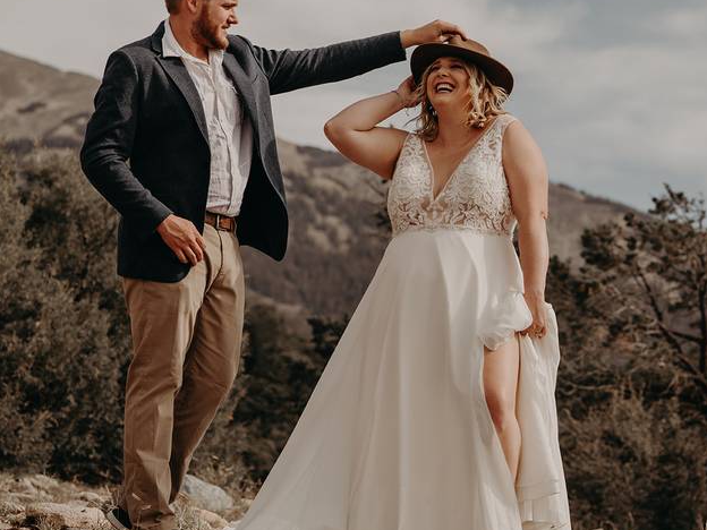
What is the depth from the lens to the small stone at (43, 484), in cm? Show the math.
Opposite edges: (26, 477), (60, 488)
True size across the line of sight ≈ 29.8 cm
Size in the image = √((60 - 26)² + (488 - 477)²) = 36 px
Focal length ≈ 1070 px
Depth = focal length · true size / size in the image = 1070 · 29.8 / 36 = 885.7 cm
